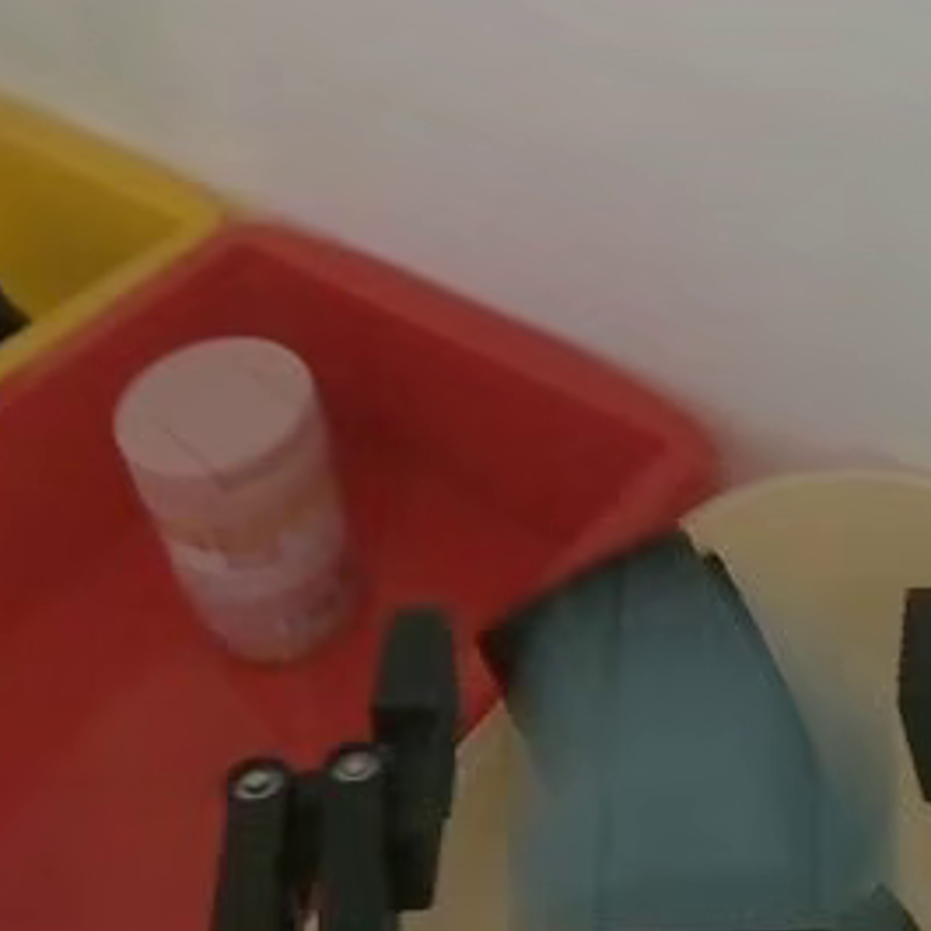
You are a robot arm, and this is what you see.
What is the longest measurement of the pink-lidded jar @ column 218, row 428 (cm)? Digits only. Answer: 8.7
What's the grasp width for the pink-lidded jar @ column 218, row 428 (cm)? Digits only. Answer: 4.5
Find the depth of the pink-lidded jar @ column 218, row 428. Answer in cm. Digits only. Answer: 33.5
